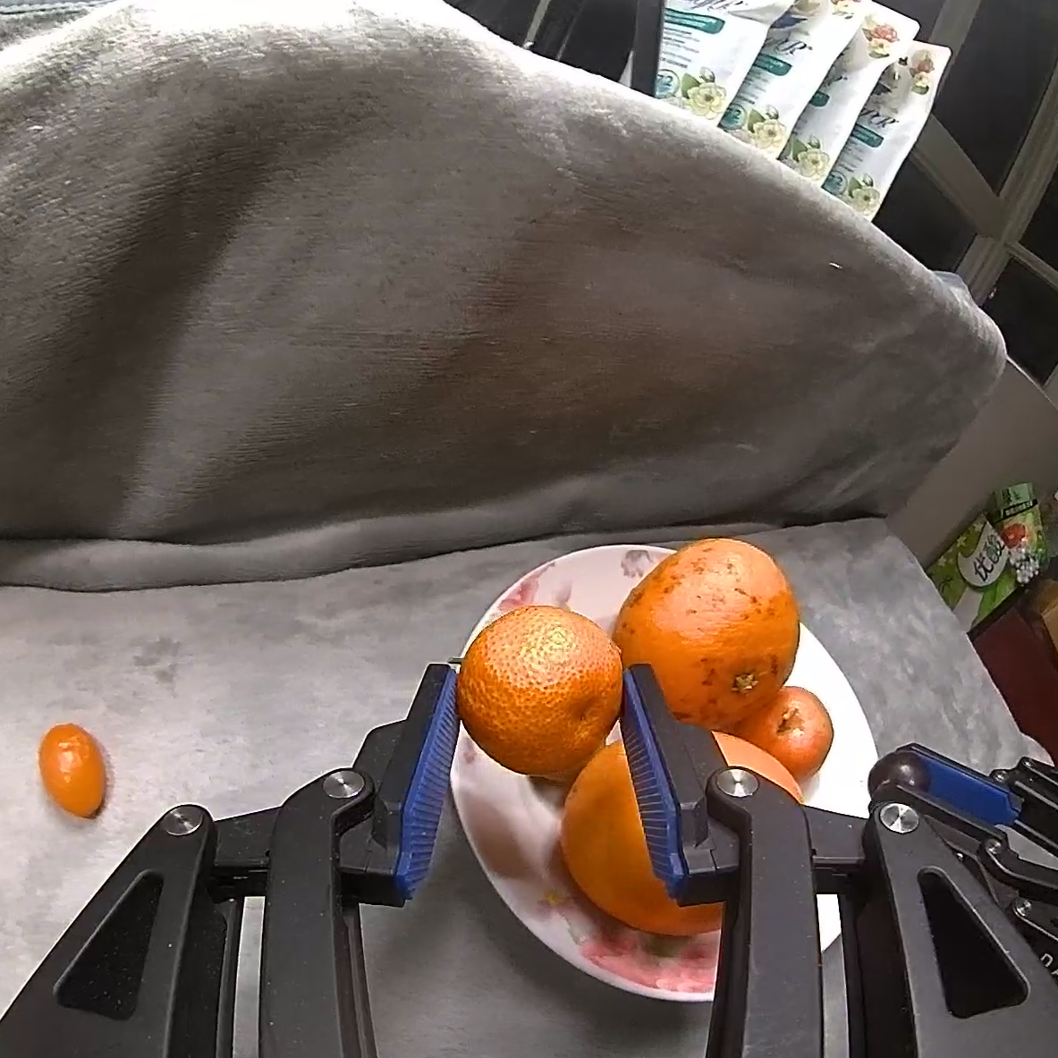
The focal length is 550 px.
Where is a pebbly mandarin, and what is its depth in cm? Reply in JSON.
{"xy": [540, 689], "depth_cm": 10.2}
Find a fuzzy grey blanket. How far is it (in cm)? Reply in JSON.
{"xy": [283, 302], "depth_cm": 13.4}
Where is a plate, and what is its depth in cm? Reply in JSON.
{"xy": [516, 857], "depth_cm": 13.7}
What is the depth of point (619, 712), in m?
0.115
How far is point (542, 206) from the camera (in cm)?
13.3
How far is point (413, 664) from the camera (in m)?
0.194
